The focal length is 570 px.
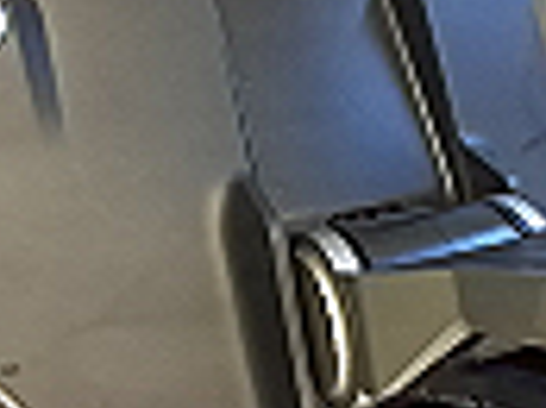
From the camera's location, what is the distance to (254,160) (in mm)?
467

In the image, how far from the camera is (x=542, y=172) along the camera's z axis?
51.7 centimetres

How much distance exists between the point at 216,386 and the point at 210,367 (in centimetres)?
1.4

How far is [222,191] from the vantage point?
1.384 feet

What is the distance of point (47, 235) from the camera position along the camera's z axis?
15.56 inches

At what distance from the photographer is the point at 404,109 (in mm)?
524

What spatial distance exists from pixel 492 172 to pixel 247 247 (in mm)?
233

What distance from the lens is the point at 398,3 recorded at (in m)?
0.542

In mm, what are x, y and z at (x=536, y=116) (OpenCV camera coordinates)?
(252, -85, 526)

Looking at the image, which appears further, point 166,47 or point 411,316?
point 166,47

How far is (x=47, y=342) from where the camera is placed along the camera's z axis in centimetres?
38.2

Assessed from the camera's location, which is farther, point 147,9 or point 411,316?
point 147,9

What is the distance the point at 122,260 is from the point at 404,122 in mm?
278

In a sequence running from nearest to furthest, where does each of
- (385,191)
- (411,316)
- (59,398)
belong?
(411,316) → (59,398) → (385,191)

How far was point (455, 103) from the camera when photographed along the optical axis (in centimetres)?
50.5

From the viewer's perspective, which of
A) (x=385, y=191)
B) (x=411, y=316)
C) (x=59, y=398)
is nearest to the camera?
(x=411, y=316)

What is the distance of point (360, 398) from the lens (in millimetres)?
346

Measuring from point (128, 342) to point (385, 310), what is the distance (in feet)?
0.589

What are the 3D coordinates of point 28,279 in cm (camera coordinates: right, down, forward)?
(-15.8, 5.0, 38.8)

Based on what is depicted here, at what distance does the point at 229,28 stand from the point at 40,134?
0.605 feet

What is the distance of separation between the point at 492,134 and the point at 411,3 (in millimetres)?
145

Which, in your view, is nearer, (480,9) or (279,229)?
(279,229)

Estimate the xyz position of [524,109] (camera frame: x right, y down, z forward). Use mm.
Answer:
(238, -90, 524)
